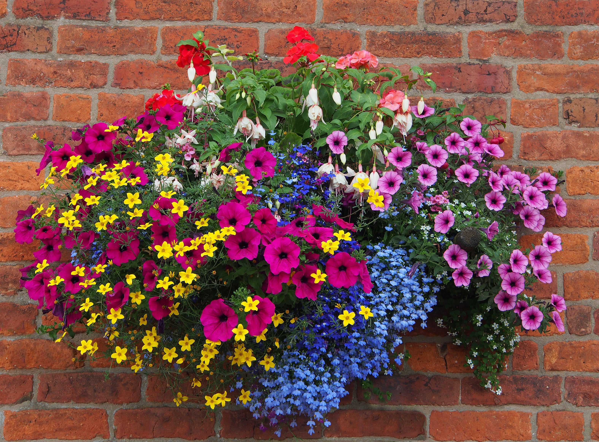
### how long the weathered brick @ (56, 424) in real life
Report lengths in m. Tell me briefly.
Somewhere around 0.22 m.

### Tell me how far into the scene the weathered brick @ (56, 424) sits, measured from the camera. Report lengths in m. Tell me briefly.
1.34 m, roughly.

